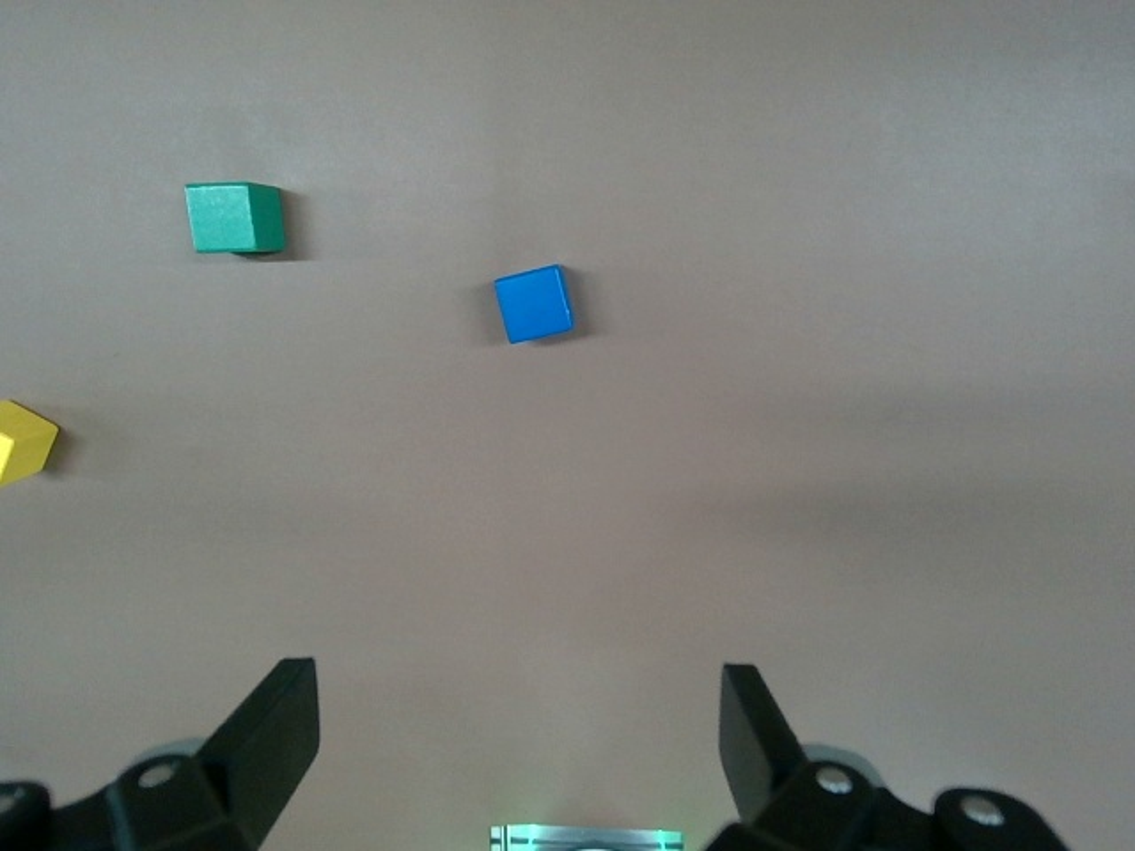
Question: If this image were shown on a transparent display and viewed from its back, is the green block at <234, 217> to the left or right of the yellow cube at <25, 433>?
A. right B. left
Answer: B

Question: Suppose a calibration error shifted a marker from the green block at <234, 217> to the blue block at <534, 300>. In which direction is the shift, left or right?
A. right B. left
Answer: A

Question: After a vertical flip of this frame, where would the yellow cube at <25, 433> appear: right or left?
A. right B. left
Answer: B

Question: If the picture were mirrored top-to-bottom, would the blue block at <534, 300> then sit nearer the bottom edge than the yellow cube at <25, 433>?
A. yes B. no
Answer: A

